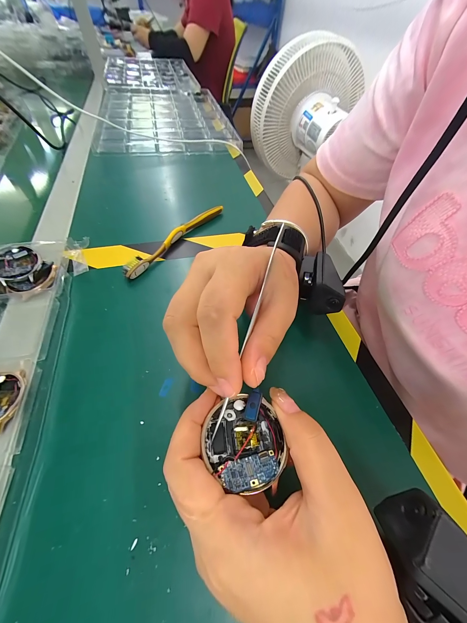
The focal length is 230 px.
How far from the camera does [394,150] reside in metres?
0.203

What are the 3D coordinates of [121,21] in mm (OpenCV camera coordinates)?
(-704, -1822, 1454)

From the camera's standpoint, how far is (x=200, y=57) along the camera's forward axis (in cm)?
117.9

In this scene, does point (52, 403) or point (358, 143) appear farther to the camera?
point (358, 143)

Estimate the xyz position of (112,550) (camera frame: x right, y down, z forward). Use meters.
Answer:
(-0.072, 0.142, 0.138)

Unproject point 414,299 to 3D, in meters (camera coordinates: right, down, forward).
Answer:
(0.133, -0.009, 0.170)

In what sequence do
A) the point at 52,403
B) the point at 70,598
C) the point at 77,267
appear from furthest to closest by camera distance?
the point at 77,267 → the point at 52,403 → the point at 70,598

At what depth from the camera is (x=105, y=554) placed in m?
0.137

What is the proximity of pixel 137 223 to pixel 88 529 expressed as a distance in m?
0.584

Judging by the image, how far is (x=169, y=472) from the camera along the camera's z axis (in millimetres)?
103

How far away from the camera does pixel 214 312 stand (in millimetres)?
107

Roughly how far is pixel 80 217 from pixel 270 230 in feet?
1.630

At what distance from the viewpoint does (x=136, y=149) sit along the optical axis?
1.526 feet

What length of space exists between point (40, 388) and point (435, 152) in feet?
1.055

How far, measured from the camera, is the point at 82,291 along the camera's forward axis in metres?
0.248

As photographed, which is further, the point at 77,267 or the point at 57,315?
the point at 77,267

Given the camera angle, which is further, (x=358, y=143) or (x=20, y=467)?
(x=358, y=143)

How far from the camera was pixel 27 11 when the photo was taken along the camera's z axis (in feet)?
4.199

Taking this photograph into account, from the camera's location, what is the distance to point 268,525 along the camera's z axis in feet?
0.309

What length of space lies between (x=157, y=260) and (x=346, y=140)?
9.48 inches

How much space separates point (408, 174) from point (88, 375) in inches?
12.55

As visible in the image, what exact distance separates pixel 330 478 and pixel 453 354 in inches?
5.10

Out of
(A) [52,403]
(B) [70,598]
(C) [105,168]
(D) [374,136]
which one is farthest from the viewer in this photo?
(C) [105,168]
